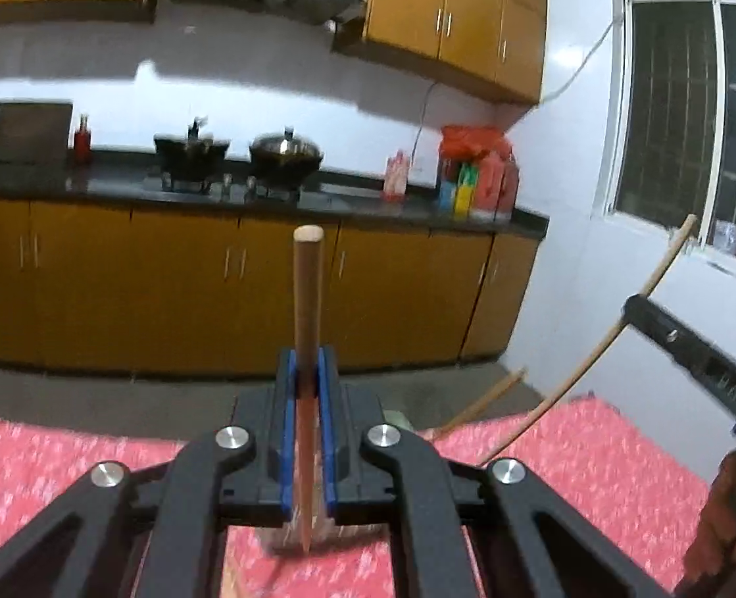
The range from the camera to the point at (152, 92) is 1450 mm.
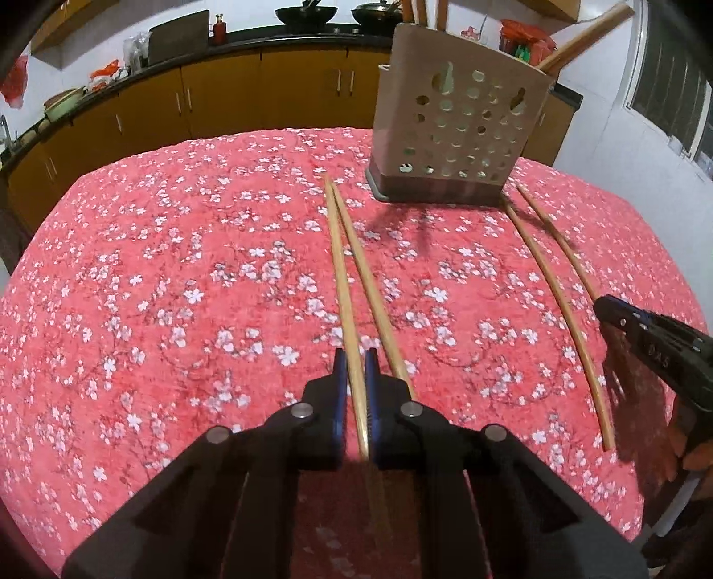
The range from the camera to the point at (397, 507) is 89 mm.
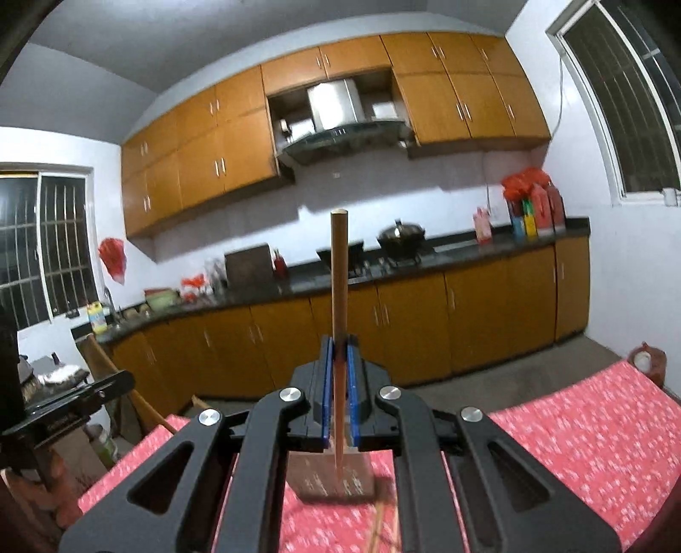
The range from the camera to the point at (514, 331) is 1350 mm.
